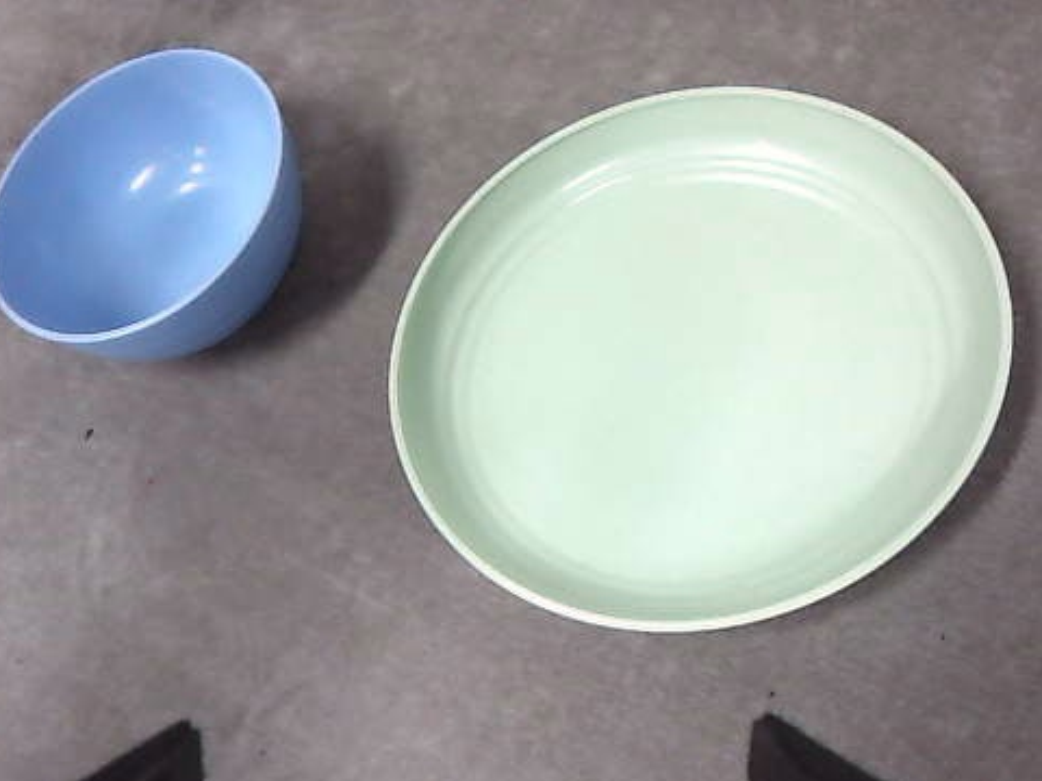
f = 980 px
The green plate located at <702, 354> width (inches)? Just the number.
7.8

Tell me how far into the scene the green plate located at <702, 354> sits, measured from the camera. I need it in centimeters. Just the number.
34.2

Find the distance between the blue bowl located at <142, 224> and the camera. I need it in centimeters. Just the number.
43.4

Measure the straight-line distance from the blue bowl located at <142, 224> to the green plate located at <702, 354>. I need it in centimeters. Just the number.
25.5

